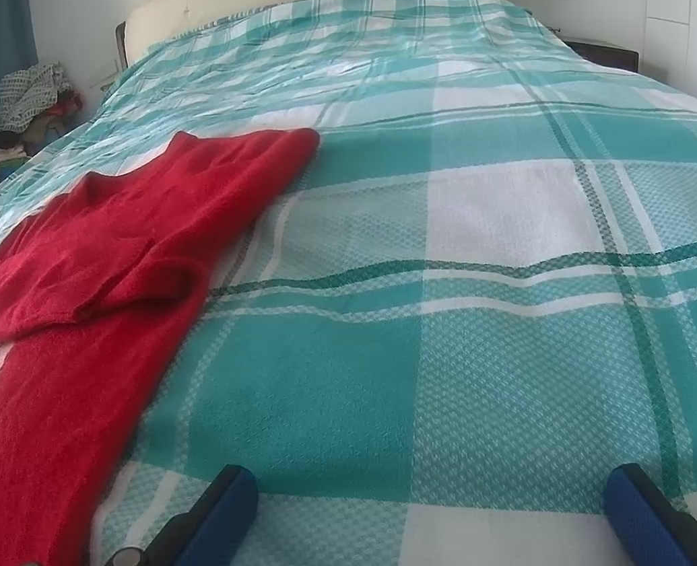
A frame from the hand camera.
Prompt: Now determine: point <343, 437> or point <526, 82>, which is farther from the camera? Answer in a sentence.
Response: Measured from the camera, the farther of point <343, 437> and point <526, 82> is point <526, 82>.

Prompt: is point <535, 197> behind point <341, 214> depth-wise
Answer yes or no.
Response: no

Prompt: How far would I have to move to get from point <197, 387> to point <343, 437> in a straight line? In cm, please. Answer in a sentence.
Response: The distance separating point <197, 387> and point <343, 437> is roughly 5.7 cm.

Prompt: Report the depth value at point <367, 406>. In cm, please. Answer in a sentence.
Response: Seen from the camera, point <367, 406> lies at a depth of 11.4 cm.

